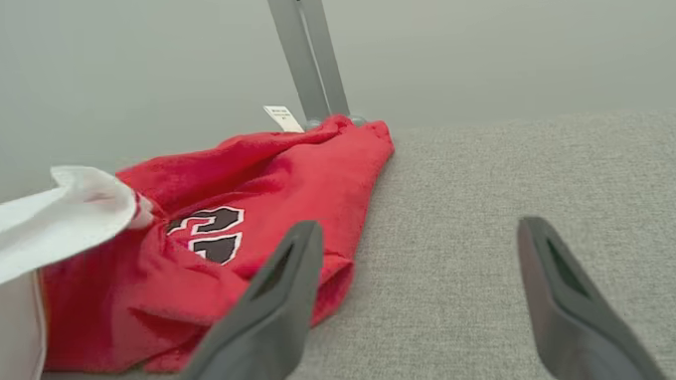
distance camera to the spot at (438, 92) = 718 mm.
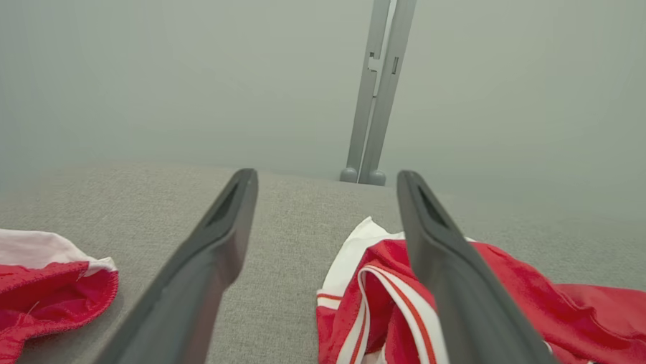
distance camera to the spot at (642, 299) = 281 mm.
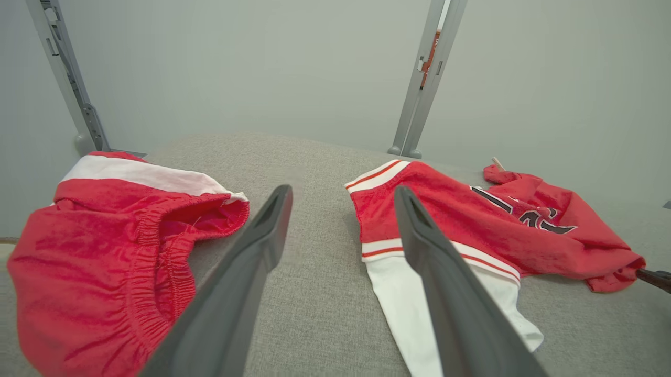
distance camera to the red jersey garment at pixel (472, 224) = 244 mm.
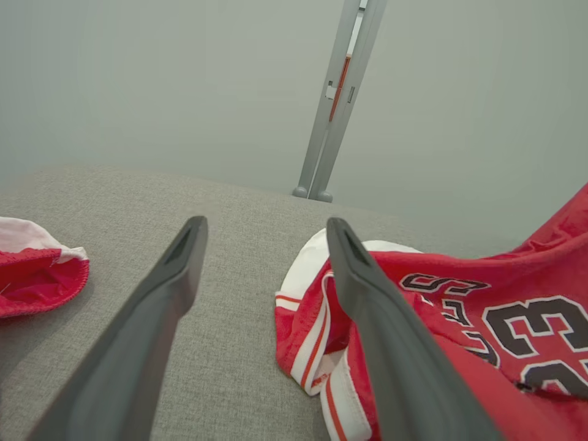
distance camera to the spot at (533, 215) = 871 mm.
